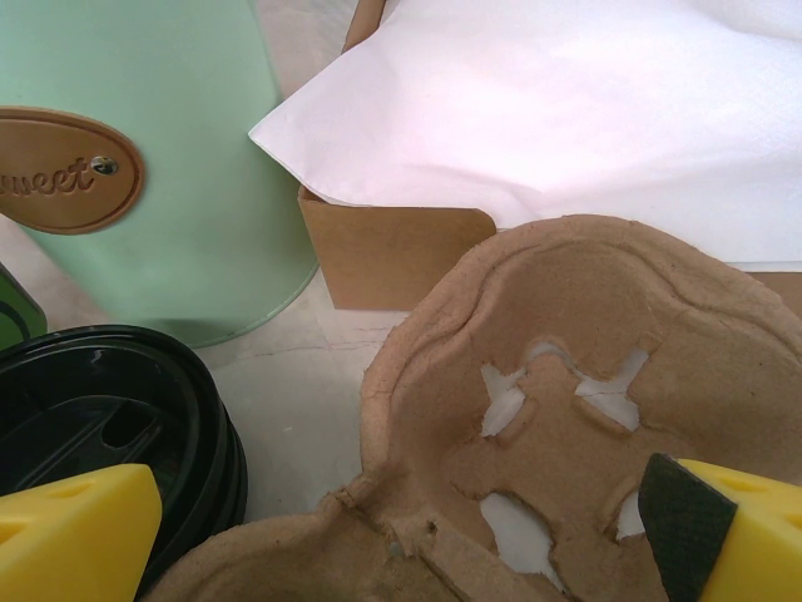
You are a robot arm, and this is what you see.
To reach the pulp tray @ (x=564, y=376), the hand has to go right.
The lateral correction needed for the black-lidded coffee @ (x=113, y=413) is to the left.
The along-axis distance from the fingertips to the pulp tray @ (x=564, y=376) works out to 2.8 inches.
The forward distance from the fingertips along the gripper's axis to the black-lidded coffee @ (x=113, y=413) is 2.1 inches.
